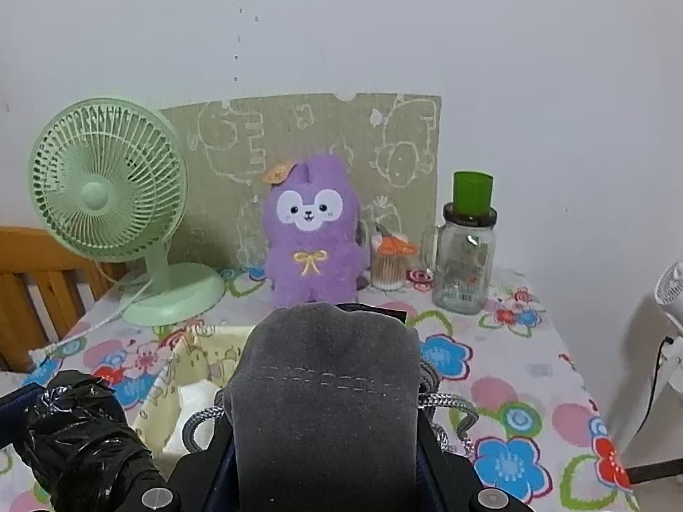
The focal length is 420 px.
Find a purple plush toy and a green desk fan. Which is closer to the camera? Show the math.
Purple plush toy: at (310, 212), depth ≈ 54.7 cm
Green desk fan: at (108, 182), depth ≈ 40.6 cm
Depths: 40.6 < 54.7
Closer to the camera: green desk fan
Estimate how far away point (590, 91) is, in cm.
47.7
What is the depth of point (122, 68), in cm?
53.0
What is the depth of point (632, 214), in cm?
56.7
